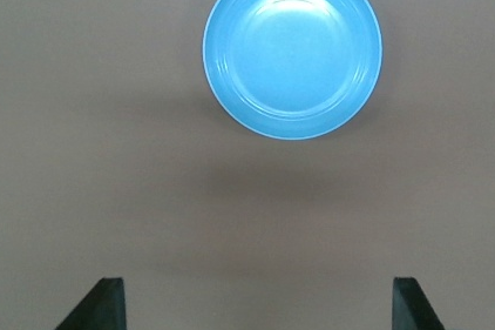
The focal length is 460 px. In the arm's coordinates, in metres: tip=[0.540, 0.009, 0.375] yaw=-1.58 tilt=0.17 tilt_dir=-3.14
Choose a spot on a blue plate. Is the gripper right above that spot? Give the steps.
Blue plate: at (291, 48)
Where the gripper would land: (278, 86)
Gap right in the picture ≈ 0.017 m
Gap up in the picture ≈ 0.042 m
Picture right, in the arm's axes = (cos(yaw), sin(yaw)) = (cos(-1.58), sin(-1.58)) = (-0.009, -1.000)
Picture up, in the arm's axes = (-sin(yaw), cos(yaw)) = (1.000, -0.009)
Move = gap right · picture right + gap up · picture up = 0.017 · (-0.009, -1.000) + 0.042 · (1.000, -0.009) = (0.042, -0.017) m
Goal = tip + move = (0.540, 0.009) + (0.042, -0.017) = (0.582, -0.008) m
Distance to move = √(0.042² + (-0.017)²) = 0.045 m
Lined up (within 0.02 m)? 0.045 ≥ 0.02, so no
